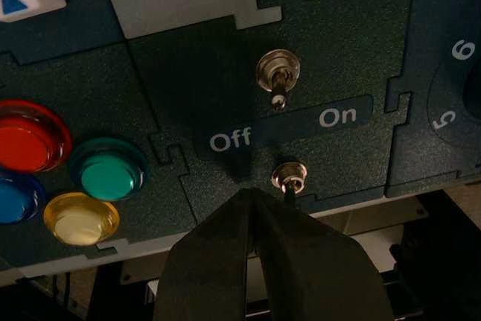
> If this photo were turned upside down, which would then appear lower in it: the matching silver toggle or the bottom switch?
the matching silver toggle
> Treating the image as a 2D array with row 0 at the bottom, is the strip in a higher-numbered row than the matching silver toggle?
no
